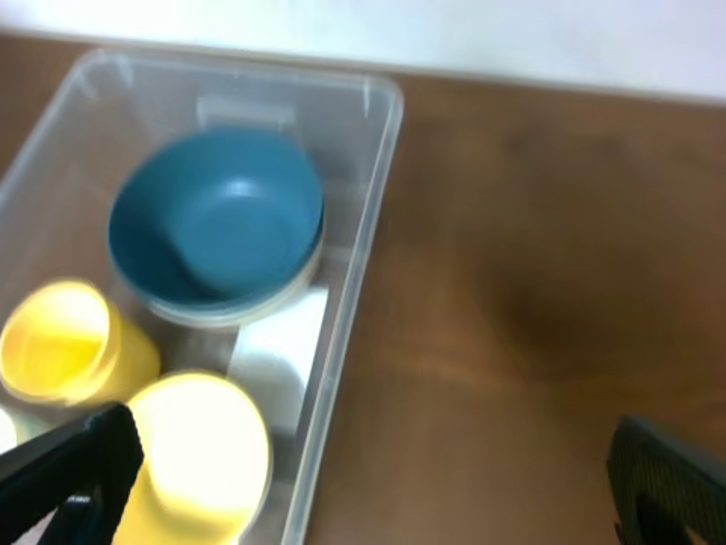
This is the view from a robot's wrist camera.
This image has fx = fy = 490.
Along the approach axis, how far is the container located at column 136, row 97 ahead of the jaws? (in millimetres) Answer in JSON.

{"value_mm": 366}

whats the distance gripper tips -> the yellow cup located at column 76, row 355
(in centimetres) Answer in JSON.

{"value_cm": 34.4}

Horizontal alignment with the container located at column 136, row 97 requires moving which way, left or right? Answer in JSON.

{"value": "left"}

